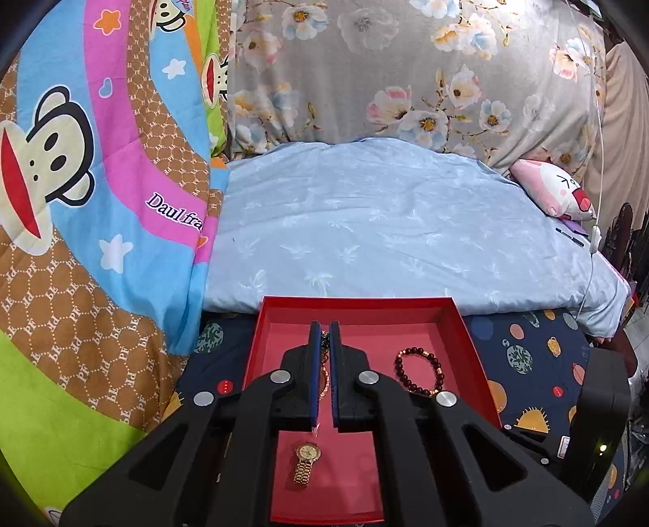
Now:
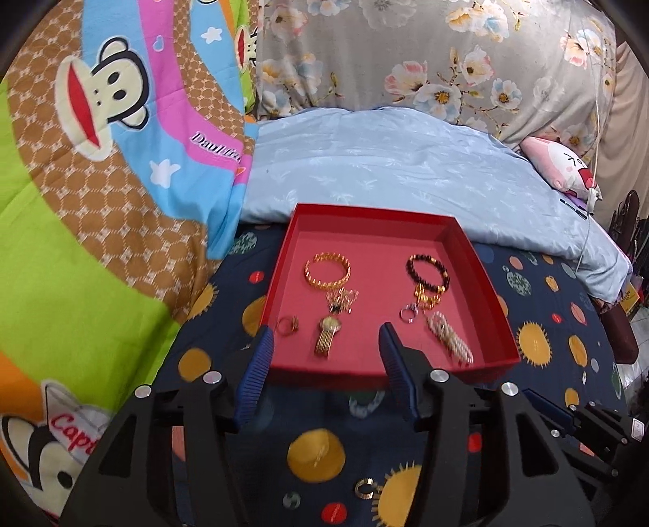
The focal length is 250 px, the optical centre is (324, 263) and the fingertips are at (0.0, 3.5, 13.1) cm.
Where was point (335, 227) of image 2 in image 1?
[311, 319]
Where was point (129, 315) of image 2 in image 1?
[99, 442]
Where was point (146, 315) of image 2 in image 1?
[116, 441]
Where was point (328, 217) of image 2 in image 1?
[302, 310]
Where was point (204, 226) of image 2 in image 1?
[160, 330]
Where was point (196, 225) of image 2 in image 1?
[153, 324]
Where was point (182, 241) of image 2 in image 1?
[141, 344]
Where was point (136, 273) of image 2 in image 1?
[96, 392]
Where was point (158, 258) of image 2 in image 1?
[118, 369]
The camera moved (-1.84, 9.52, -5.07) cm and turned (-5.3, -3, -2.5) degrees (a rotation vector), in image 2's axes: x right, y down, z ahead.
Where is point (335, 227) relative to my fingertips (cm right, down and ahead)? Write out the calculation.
Same point in image 1: (311, 319)
Lens distortion: small
Corrected for the turn = (311, 319) rotated by (5.3, 3, 2.5) degrees = (322, 295)
Disparity in y = 295 - 227 = 68 px
Pixels from centre = 295 - 263 = 32 px
Depth = (focal length · move down - pixels from centre · move ahead) / disparity = (250 · 9.52 - 32 · (-5.07)) / 68 = (2380 - (-162.24)) / 68 = 2542.24 / 68 = 37.4 cm
Right of the camera = (x - centre x) · depth / focal length = (335 - 324) · 37.4 / 250 = 1.6 cm
Down from the camera = (y - centre y) · depth / focal length = (227 - 263) · 37.4 / 250 = -5.4 cm
Offset = (right, down, depth) - fingertips = (1.6, -5.4, 37.4) - (0.0, 3.5, 13.1) = (1.6, -8.9, 24.3) cm
Would the fingertips close on that exact spot? no
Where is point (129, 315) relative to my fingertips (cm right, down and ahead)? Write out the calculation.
Same point in image 1: (99, 442)
Lens distortion: too large to triangulate
Estimated depth ≈ 18.5 cm
Right of the camera ≈ -19.1 cm
Down from the camera ≈ 5.2 cm
Offset = (right, down, depth) - fingertips = (-19.1, 5.2, 18.5) - (0.0, 3.5, 13.1) = (-19.1, 1.7, 5.4) cm
Would the fingertips close on that exact spot? no
